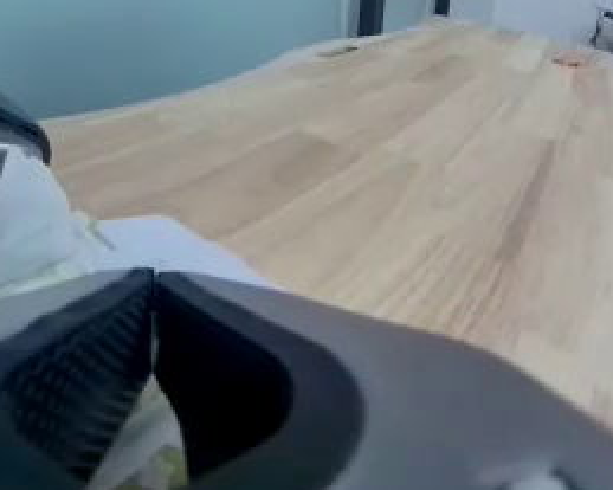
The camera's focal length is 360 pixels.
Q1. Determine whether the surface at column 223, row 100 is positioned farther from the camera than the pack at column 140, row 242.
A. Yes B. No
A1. A. Yes

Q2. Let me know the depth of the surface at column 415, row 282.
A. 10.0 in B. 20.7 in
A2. A. 10.0 in

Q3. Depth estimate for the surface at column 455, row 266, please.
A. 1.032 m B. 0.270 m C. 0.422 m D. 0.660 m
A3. B. 0.270 m

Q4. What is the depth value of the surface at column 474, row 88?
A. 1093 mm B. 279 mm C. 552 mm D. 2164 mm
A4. C. 552 mm

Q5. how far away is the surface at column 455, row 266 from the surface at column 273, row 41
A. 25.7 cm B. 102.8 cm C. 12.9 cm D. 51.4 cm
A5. B. 102.8 cm

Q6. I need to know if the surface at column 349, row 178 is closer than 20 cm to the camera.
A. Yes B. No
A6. B. No

